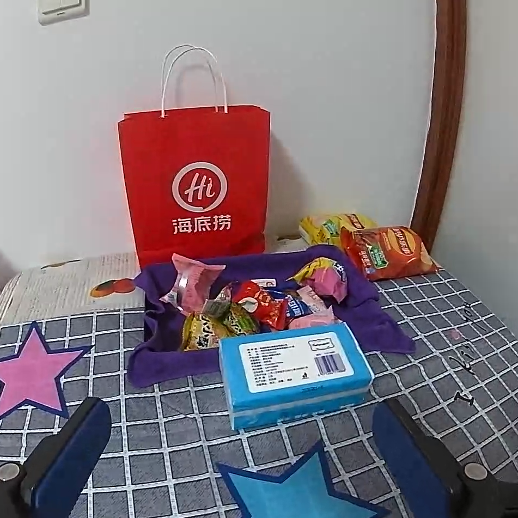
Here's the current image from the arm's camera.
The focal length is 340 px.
Hey, which is nearer the camera, the blue box at [288, 375] or the pink packet at [194, 276]? Format: JSON

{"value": "blue box"}

What's the spatial distance between the red paper bag at [194, 166] and the pink packet at [194, 276] (cm)? Format: JSON

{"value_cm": 16.9}

Would you mind estimating how wide the blue box at [288, 375] is (cm)? Format: JSON

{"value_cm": 9.9}

